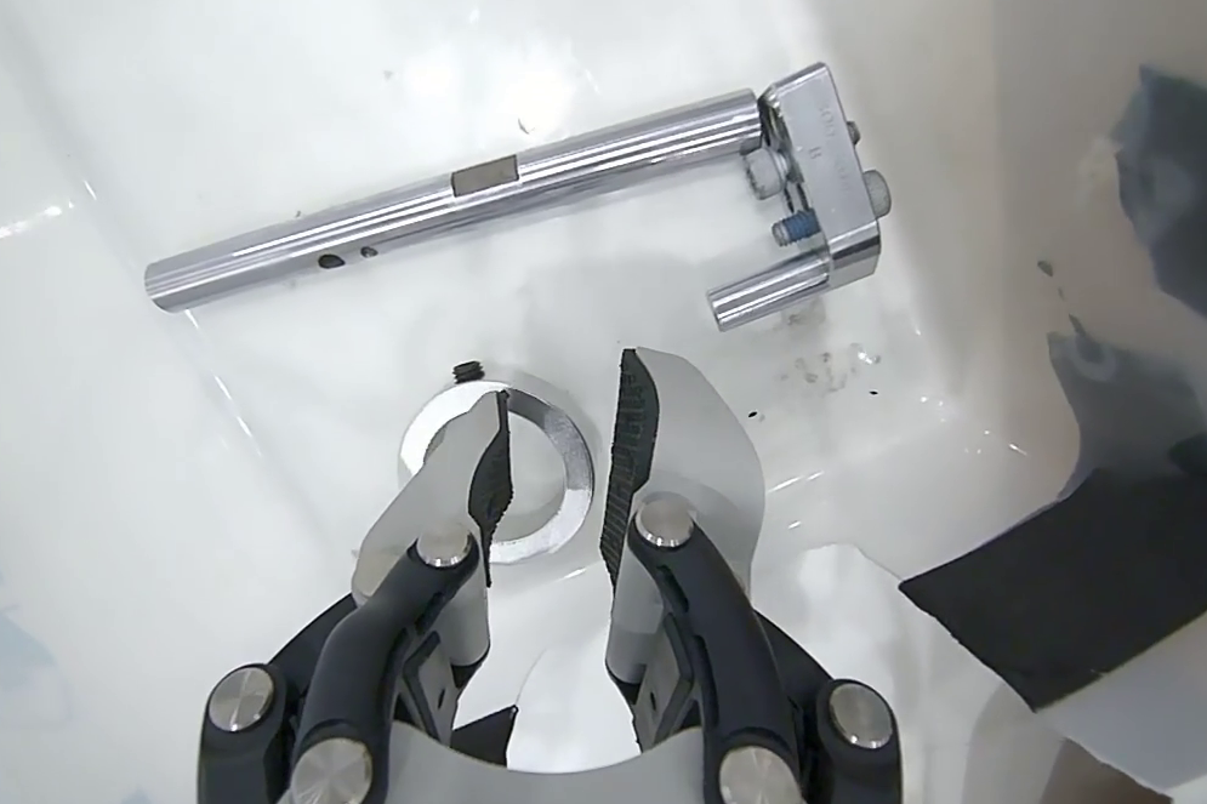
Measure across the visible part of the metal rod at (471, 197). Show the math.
Real span ≈ 16.9 cm
Edge pixels: (146, 289), (759, 117)
Span in pixels = sqrt((759 - 146)^2 + (289 - 117)^2) = 637 px
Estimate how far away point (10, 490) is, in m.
0.196
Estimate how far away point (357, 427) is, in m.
0.169
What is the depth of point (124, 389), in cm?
17.7
